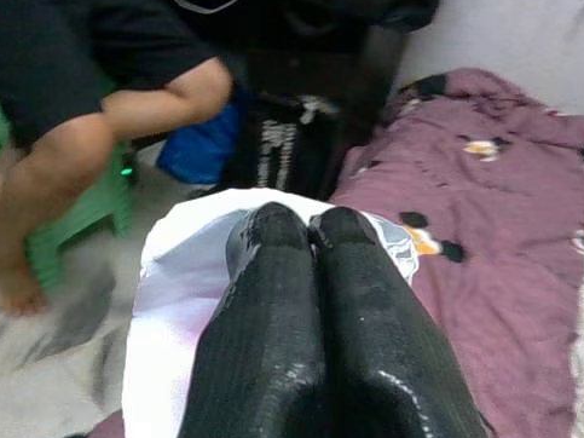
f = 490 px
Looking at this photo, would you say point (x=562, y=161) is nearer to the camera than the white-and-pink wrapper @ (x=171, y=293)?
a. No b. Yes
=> a
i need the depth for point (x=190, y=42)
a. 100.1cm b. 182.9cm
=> a
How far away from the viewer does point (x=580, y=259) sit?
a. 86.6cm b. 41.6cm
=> a
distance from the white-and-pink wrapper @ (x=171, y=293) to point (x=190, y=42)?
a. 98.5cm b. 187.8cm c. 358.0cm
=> a
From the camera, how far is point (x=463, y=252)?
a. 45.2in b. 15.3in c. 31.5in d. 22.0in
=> c
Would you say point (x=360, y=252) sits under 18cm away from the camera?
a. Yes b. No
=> a
